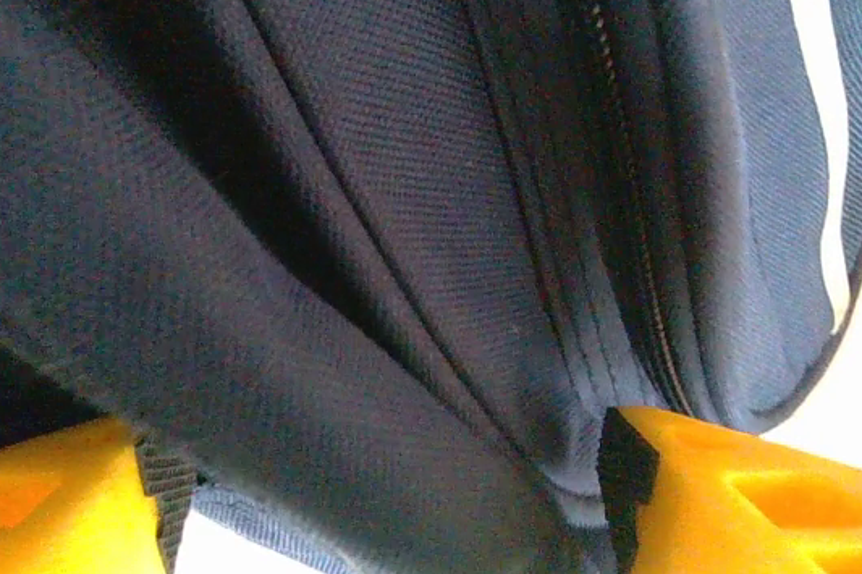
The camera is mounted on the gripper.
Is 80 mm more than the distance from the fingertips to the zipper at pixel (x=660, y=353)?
Yes.
